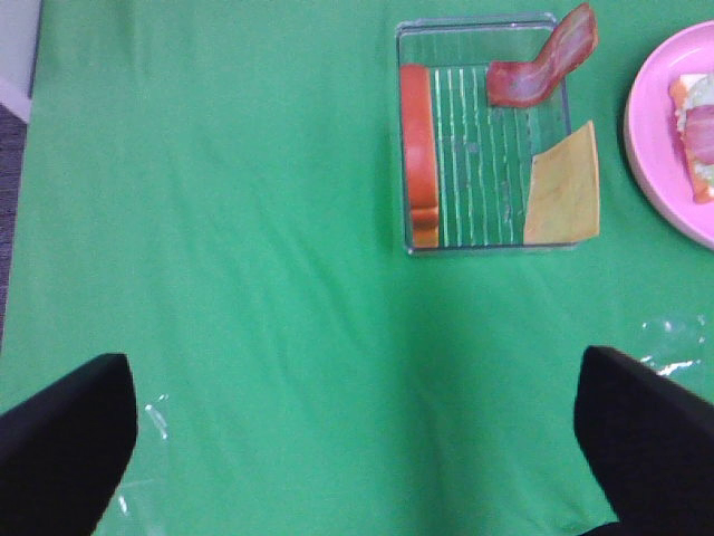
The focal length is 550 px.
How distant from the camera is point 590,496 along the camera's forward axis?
41.5cm

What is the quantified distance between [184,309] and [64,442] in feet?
1.208

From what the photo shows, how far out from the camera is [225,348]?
1.451ft

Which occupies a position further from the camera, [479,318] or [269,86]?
[269,86]

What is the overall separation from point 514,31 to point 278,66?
21.7 centimetres

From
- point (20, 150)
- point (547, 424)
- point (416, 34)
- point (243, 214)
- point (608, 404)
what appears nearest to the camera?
point (608, 404)

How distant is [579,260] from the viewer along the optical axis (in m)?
0.455

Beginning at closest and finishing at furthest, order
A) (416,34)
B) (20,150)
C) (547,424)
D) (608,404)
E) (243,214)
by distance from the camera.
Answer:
1. (608,404)
2. (547,424)
3. (243,214)
4. (416,34)
5. (20,150)

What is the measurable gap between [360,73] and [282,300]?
21.6 centimetres

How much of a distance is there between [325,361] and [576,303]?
208mm

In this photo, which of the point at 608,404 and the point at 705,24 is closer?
the point at 608,404

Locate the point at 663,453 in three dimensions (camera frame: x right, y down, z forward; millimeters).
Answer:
(51, 35, 92)

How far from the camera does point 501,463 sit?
0.421m

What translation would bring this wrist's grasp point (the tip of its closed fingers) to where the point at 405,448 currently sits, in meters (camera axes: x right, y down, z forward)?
(0.039, 0.125, 0.303)

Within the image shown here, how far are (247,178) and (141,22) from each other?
18.4cm

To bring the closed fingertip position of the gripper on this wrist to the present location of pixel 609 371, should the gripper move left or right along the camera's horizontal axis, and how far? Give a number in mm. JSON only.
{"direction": "right", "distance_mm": 49}

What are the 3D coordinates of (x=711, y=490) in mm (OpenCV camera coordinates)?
(52, 36, 81)

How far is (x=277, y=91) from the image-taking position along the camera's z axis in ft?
1.624

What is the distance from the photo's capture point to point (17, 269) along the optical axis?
0.459m

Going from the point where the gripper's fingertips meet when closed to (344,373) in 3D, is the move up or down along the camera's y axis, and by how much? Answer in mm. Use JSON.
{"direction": "down", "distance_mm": 71}

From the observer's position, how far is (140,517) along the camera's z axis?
1.363 feet

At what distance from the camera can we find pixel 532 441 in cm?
42.4

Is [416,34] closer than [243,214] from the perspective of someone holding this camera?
No

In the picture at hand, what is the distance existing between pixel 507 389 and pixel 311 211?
0.699ft

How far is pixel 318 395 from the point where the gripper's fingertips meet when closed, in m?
0.326

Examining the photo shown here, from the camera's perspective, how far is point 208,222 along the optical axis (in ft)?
1.531

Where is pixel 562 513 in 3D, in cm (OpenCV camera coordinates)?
(15.5, 20.0, 41.3)
